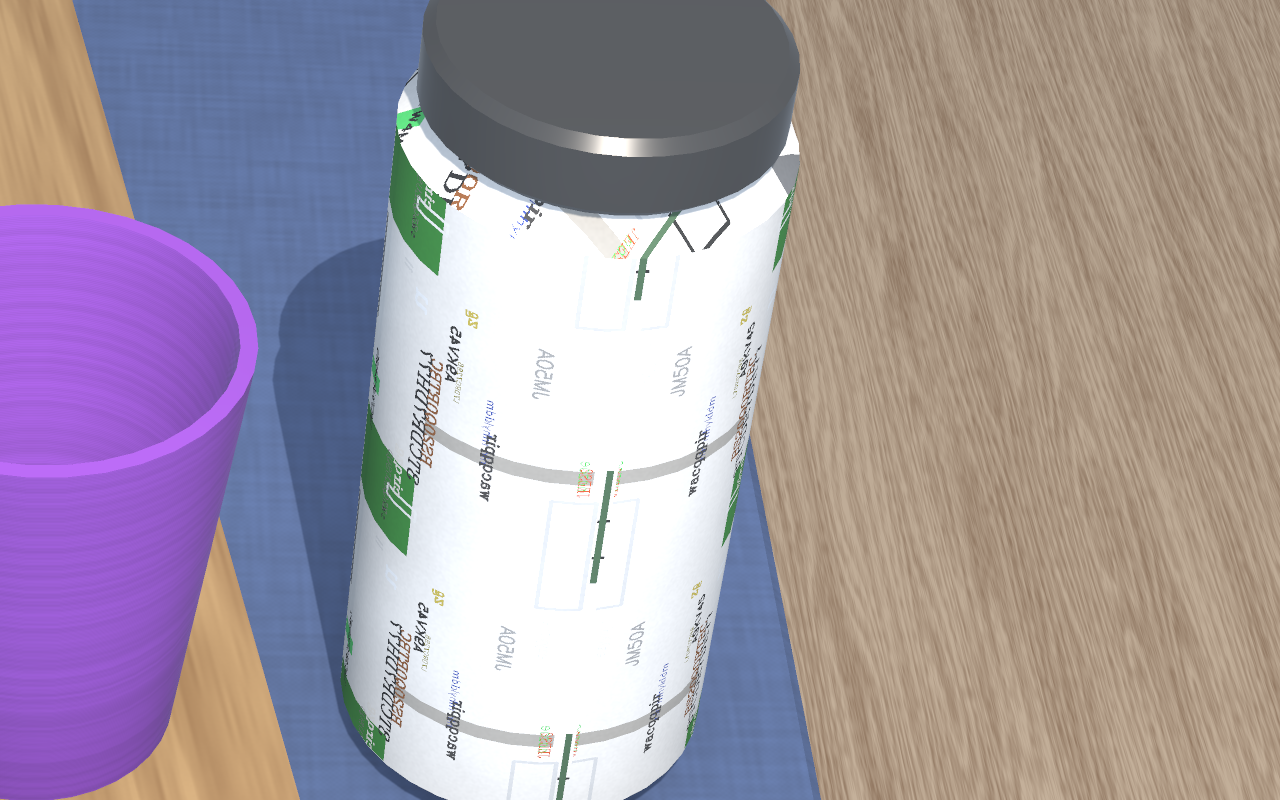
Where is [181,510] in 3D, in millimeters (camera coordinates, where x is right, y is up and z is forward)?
(-77, -18, 630)

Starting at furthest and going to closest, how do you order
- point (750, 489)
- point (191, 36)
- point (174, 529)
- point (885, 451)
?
1. point (885, 451)
2. point (191, 36)
3. point (750, 489)
4. point (174, 529)

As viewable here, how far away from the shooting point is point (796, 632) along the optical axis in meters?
2.039

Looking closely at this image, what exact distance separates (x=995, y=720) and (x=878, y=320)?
33.7cm

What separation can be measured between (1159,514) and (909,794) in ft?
0.945

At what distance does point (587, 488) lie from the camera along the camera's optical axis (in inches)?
24.57

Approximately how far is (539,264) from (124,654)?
11.1 centimetres

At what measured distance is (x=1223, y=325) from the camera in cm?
229.7

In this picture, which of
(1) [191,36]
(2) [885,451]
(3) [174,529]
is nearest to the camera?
(3) [174,529]

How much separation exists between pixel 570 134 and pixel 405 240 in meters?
0.044

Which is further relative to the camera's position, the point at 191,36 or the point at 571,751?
the point at 191,36

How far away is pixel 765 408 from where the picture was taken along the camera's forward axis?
2182 millimetres

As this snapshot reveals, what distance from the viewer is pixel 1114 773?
78.19 inches

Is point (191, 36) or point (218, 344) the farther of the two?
point (191, 36)

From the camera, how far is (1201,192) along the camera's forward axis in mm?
2401

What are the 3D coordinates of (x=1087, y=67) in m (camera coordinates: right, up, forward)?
(0.296, 0.220, 2.495)

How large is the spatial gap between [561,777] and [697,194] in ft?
0.416

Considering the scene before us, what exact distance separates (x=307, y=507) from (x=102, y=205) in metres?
0.103

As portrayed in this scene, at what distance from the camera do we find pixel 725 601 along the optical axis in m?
0.732

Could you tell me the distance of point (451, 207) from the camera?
0.599 metres

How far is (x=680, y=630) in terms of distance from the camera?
0.660 meters

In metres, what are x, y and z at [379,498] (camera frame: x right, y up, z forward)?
(-0.045, -0.017, 0.650)

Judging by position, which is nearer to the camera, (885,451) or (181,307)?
(181,307)
